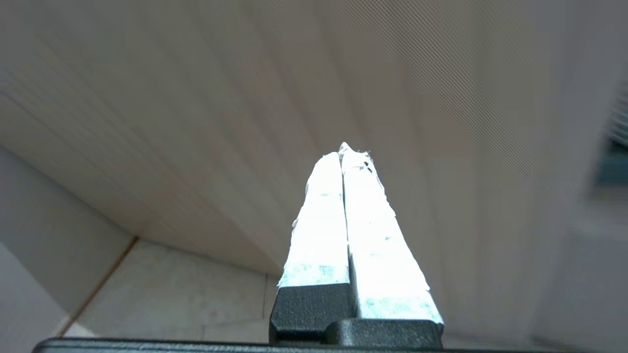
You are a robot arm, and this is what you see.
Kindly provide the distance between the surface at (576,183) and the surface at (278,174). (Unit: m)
0.318 metres.
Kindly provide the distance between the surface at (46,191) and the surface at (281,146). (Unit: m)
1.040 metres.
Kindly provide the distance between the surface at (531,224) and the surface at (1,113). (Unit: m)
0.990 metres.
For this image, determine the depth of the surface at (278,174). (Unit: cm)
43.0 centimetres.
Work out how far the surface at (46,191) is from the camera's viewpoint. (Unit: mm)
1003 millimetres.
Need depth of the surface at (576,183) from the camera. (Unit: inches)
10.4 inches.
